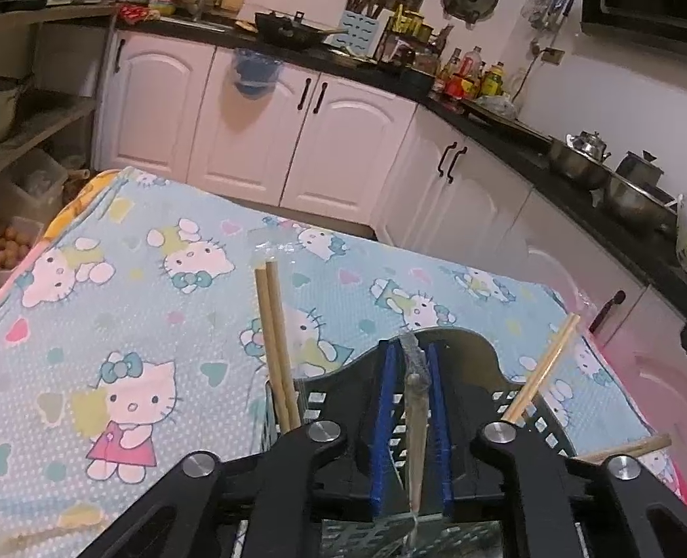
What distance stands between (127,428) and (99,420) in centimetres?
2.3

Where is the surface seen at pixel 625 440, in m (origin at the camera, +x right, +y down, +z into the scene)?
(0.338, 0.209, 0.382)

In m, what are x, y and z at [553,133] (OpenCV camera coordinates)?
(0.867, -0.616, 1.454)

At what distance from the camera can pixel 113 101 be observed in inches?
49.59

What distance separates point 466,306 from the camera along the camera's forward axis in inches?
21.48

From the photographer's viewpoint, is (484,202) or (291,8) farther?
(291,8)

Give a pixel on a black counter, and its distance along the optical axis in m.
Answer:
(608, 208), 0.634 m

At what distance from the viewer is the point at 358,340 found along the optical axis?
42.2 centimetres

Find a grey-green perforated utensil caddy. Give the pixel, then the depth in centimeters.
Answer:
(372,536), 16.8 centimeters

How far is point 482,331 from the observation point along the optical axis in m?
0.501

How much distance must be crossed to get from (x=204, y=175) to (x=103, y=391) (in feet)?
4.635

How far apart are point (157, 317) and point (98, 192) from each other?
0.764 ft

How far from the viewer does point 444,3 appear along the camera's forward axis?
5.503 ft

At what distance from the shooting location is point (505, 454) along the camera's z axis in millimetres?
66

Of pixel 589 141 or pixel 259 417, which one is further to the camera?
pixel 589 141

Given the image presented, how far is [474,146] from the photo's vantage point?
1.091 meters

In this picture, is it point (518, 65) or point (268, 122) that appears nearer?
point (268, 122)

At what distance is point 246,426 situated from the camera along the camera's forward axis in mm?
294

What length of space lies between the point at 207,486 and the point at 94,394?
0.887 feet

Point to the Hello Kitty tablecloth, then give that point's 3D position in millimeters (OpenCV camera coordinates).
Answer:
(103, 339), at (-214, 54, 309)
